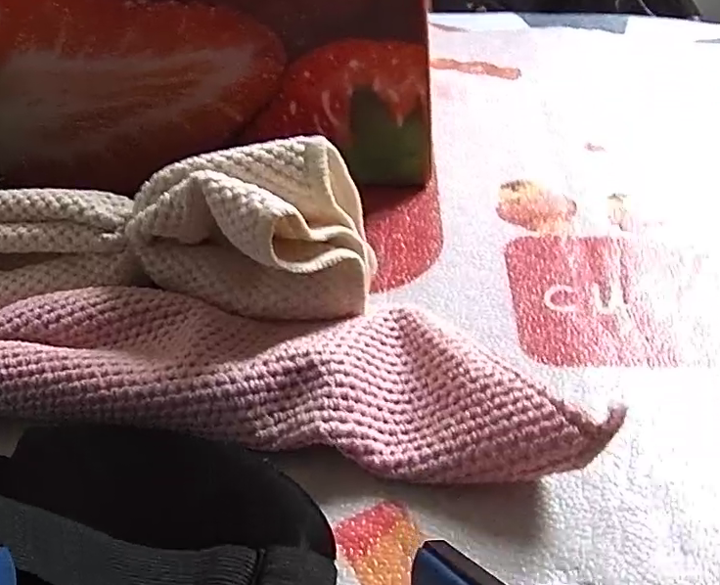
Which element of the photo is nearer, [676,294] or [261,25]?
[676,294]

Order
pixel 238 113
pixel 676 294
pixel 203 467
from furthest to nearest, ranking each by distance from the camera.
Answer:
pixel 238 113, pixel 676 294, pixel 203 467

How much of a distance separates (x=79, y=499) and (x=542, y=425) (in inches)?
5.09

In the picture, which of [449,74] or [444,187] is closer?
[444,187]

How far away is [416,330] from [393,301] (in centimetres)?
4.0

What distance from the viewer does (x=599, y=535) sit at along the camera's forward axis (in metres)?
0.186

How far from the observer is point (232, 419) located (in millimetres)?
207

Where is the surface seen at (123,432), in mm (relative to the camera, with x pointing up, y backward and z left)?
(-41, -204, 69)

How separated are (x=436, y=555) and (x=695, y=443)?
0.126 m

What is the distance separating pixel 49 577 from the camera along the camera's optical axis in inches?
6.53

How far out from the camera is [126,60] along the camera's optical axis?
0.985 ft

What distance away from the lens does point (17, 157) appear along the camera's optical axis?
33.1cm

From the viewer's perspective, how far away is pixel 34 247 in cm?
24.4

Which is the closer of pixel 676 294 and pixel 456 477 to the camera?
pixel 456 477

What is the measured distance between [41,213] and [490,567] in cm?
19.1

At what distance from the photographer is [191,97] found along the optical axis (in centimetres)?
31.1

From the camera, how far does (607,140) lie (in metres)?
0.375

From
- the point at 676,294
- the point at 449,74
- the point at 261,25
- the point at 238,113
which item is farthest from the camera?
the point at 449,74

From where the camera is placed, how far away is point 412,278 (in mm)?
283

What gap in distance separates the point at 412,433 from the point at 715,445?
99 mm

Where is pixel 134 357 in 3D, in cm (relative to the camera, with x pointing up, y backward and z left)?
(-2.0, -21.8, 6.9)

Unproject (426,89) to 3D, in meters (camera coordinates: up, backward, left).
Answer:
(0.088, -0.309, -0.031)
